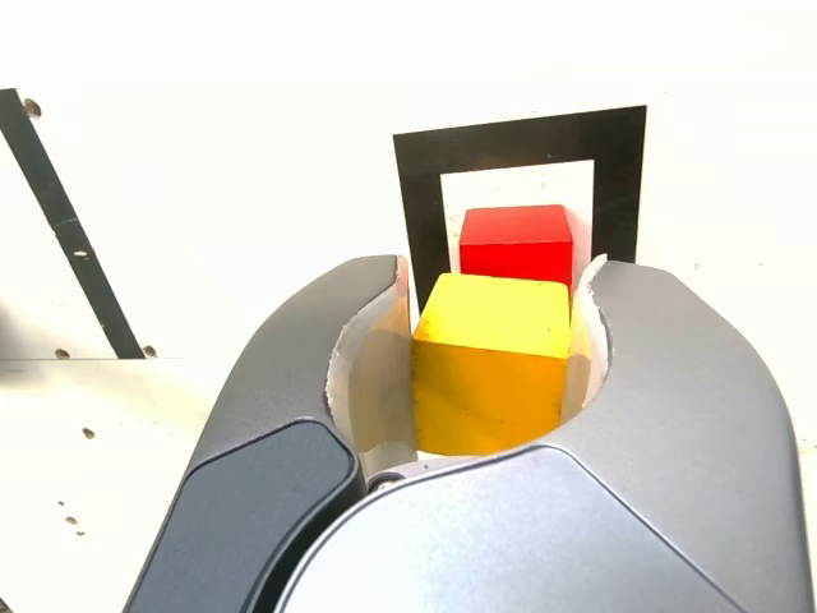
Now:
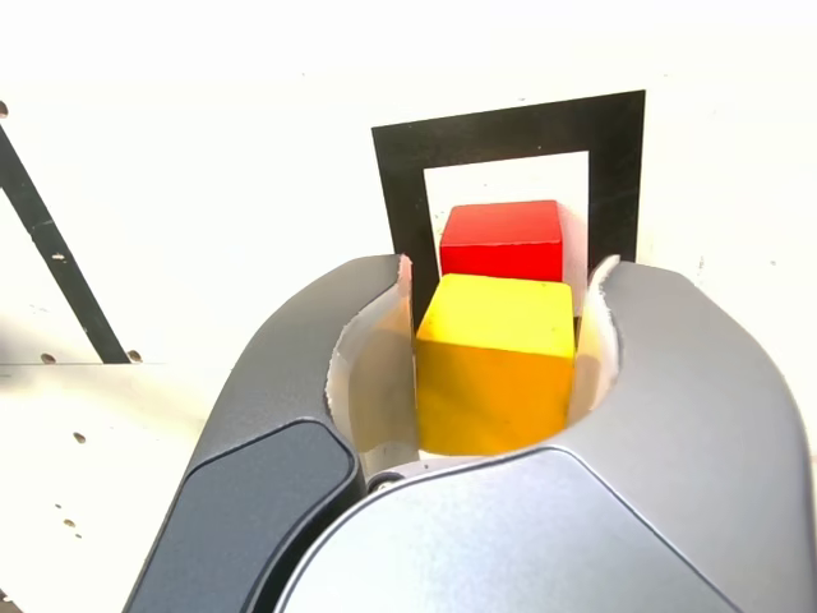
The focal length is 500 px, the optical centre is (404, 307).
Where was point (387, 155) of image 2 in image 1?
[407, 160]
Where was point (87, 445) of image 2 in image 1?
[94, 440]
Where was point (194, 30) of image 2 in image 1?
[228, 40]
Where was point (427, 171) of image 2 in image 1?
[443, 176]
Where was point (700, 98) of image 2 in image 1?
[695, 114]
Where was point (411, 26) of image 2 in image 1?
[433, 42]
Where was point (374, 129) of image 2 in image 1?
[395, 136]
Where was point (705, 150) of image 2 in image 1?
[699, 160]
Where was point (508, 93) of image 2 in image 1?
[521, 106]
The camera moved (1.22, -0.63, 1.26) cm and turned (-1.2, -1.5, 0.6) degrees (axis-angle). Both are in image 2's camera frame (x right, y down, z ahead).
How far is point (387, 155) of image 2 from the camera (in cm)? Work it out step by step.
Match in image 1: (407, 160)
Lens distortion: small
With the camera's turn undone = (407, 160) rotated by (1.2, 1.5, -0.6) degrees = (419, 148)
Disparity in x = 419 − 387 = 32 px
Pixels from centre = 419 − 404 = 15 px
Depth = (focal length × move right − pixels from centre × move ahead) ÷ disparity = (500 × 1.22 − 15 × 1.26) ÷ 32 = (610 − 18.9) ÷ 32 = 591.1 ÷ 32 = 18.5 cm
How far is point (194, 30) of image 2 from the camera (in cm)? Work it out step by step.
Match in image 1: (228, 40)
Lens distortion: small
With the camera's turn undone = (228, 40) rotated by (1.2, 1.5, -0.6) degrees = (238, 31)
Disparity in x = 238 − 194 = 44 px
Pixels from centre = 238 − 404 = -166 px
Depth = (focal length × move right − pixels from centre × move ahead) ÷ disparity = (500 × 1.22 − (-166) × 1.26) ÷ 44 = (610 − (-209.16)) ÷ 44 = 819.16 ÷ 44 = 18.6 cm
